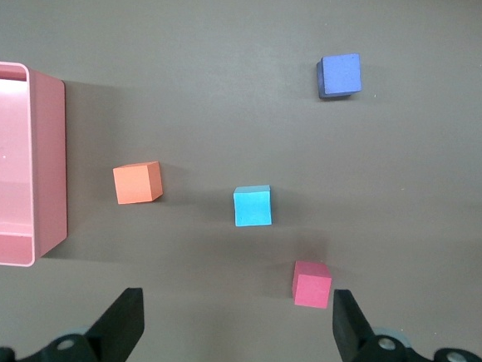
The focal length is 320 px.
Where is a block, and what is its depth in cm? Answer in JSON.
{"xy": [138, 180], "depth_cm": 54.4}
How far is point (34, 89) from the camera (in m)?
0.499
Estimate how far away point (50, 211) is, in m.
0.558
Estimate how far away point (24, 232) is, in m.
0.623
